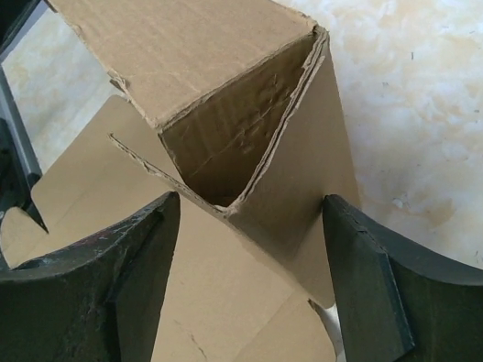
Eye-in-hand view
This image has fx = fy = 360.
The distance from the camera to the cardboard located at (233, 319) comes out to two hundred seventy-four millimetres.
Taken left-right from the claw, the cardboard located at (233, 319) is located fourteen millimetres to the left.
